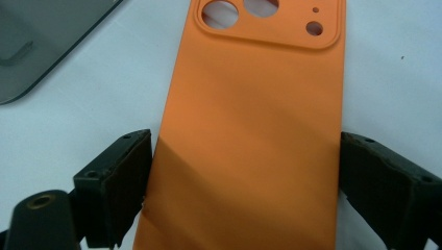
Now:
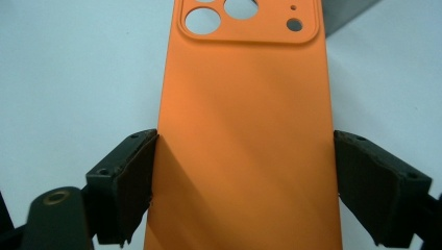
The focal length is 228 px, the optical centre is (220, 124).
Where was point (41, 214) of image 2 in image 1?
on the gripper
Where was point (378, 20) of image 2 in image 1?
[120, 38]
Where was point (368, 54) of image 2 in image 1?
[101, 104]
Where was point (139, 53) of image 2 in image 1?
out of view
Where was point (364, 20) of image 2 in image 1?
[98, 43]
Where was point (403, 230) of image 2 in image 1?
on the gripper
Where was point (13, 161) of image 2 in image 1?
out of view
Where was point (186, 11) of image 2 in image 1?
moved
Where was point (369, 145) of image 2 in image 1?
on the gripper
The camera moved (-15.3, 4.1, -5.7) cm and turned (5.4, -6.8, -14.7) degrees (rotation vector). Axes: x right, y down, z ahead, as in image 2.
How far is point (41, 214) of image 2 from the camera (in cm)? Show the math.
Match in image 1: it moves with the camera, so can't triangulate
Depth by eye ≈ 5.1 cm
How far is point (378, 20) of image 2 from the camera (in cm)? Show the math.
Match in image 1: (120, 38)
Lens distortion: small
Corrected for the turn = (120, 38) rotated by (-5.4, 6.8, 14.7) degrees = (174, 47)
Parallax in x = 174 − 378 = -204 px
Pixels from centre = 174 − 220 = -46 px
Depth = (focal length × move right − pixels from centre × move ahead) / parallax = (228 × (-15.3) − (-46) × (-5.7)) / (-204) = (-3488.4 − 262.2) / (-204) = -3750.6 / (-204) = 18.4 cm
